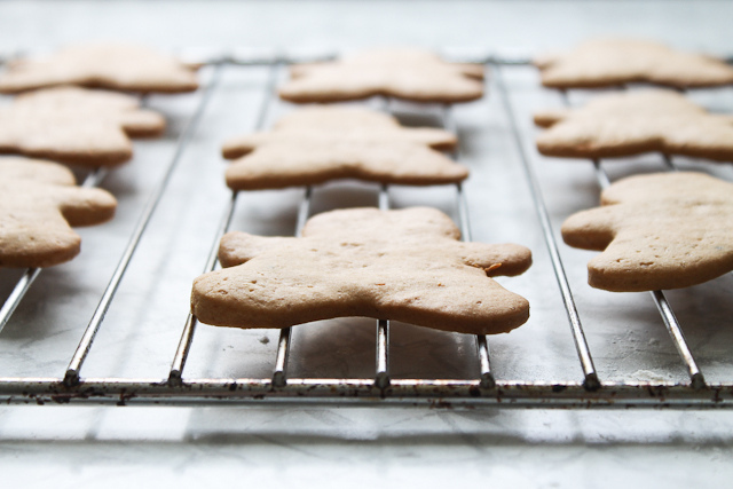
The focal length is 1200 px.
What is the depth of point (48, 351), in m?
0.30
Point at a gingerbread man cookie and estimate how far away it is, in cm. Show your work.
Location: (365, 274)
Edge pixels: (194, 283), (530, 262)
Apparent span = sqrt((530 - 194)^2 + (283 - 262)^2) = 337 px
Actual span: about 8.2 cm
Distance = focal length * actual span / apparent span = 1200 * 8.2 / 337 = 29.2 cm
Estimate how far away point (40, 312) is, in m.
0.31
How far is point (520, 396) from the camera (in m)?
0.27
